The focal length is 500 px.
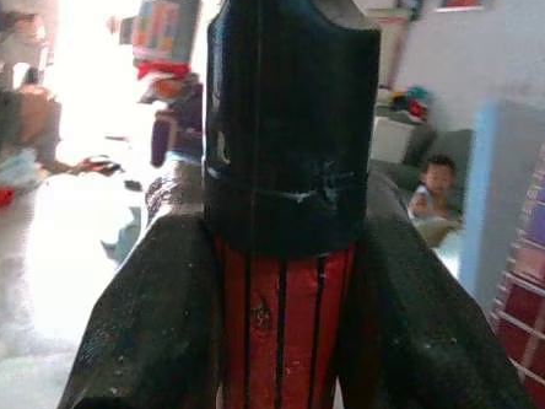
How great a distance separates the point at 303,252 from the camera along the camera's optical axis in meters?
0.065

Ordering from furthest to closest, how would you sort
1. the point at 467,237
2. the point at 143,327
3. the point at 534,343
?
the point at 467,237
the point at 534,343
the point at 143,327

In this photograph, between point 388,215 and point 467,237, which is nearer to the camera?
point 388,215

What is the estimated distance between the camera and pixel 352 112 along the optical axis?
6.2 cm

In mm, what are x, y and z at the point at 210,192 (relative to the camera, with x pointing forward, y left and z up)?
(68, 9, 2)

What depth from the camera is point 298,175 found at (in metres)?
0.062

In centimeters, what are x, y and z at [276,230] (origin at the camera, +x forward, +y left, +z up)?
(6.4, 0.0, -0.3)

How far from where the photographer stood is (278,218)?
6.3 cm

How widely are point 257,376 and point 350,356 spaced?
0.014 meters

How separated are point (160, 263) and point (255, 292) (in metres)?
0.014

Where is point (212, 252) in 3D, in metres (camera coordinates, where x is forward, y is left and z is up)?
(0.070, 0.008, -0.007)

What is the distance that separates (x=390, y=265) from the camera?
67 millimetres

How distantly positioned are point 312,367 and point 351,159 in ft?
0.106

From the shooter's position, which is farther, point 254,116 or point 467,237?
point 467,237

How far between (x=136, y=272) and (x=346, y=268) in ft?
0.092

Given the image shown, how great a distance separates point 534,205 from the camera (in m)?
0.620

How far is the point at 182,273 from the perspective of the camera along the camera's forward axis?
0.063 meters

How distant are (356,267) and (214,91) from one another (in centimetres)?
3.1

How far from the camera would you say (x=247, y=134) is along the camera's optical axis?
6.1 centimetres

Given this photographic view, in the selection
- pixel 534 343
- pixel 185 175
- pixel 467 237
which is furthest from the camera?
pixel 467 237

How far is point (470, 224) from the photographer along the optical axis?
918 millimetres
